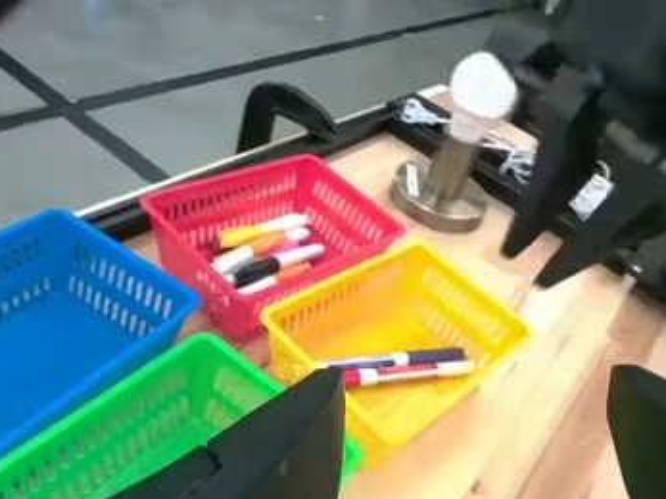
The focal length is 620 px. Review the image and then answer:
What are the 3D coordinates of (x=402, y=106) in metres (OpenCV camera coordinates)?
(0.080, -0.161, 0.709)

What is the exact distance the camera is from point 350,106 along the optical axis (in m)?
2.75

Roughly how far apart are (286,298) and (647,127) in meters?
0.23

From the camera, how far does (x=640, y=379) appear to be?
0.09 metres

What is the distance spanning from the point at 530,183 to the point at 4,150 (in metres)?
1.95

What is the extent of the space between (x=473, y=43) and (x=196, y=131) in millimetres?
2223

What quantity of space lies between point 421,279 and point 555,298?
0.15 meters

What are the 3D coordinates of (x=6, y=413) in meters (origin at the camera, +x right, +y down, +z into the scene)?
(-0.169, 0.087, 0.347)

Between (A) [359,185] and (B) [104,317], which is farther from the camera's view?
(A) [359,185]

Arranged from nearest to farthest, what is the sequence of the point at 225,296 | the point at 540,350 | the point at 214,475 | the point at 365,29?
the point at 214,475 → the point at 225,296 → the point at 540,350 → the point at 365,29

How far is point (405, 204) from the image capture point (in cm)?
58.9

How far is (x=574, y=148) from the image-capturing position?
0.954 ft

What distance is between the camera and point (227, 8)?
127.82 inches

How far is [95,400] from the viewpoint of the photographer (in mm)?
301

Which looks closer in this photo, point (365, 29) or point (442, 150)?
point (442, 150)

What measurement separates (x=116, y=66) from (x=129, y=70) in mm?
50

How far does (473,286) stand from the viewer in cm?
43.3

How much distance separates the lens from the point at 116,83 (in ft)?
7.95

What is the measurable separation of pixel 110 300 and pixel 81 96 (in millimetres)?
2093

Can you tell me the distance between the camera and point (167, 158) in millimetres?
2124

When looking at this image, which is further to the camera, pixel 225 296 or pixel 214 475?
pixel 225 296

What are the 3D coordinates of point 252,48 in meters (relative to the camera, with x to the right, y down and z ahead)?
(-0.348, -0.902, 2.953)

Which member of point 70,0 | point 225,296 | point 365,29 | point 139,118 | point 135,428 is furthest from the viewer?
point 365,29
